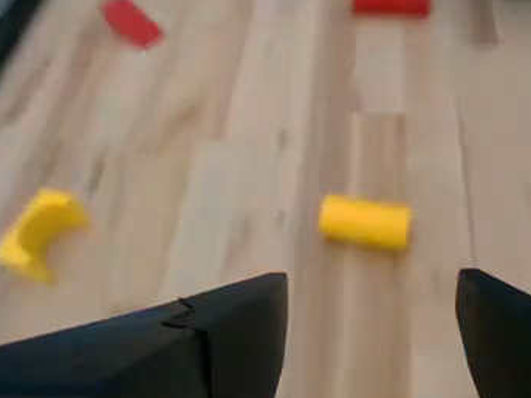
- From the camera's view, compared with the yellow cylinder seen at (x=358, y=222), is the yellow block seen at (x=56, y=214) right or left?
- Left.
- Relative to the red bar seen at (x=375, y=2), tell me if the yellow block seen at (x=56, y=214) is right or left in the image.
- Left.
- Which direction on screen, down or up, brings the yellow block seen at (x=56, y=214) to the red bar seen at (x=375, y=2)?
- Up.
- For moving the red bar seen at (x=375, y=2) to the yellow cylinder seen at (x=358, y=222), state the direction in the image: up or down.
- Down.
